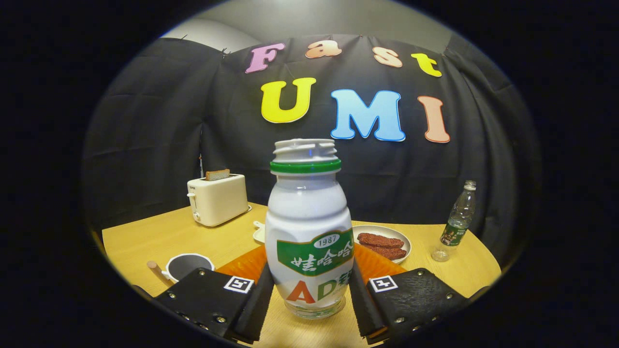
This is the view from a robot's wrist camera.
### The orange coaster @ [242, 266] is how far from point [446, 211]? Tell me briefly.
Close to 90.8 cm.

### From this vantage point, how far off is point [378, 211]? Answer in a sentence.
That's 70.4 cm.

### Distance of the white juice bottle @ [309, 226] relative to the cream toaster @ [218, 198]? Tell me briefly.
Straight line: 53.7 cm.

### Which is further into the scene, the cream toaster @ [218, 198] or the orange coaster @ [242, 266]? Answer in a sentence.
The cream toaster is further.

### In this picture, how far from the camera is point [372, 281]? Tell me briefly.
6.8 cm from the camera.

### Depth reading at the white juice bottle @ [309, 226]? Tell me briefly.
Maybe 7.8 cm.

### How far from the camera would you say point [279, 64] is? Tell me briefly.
Around 73.2 cm.

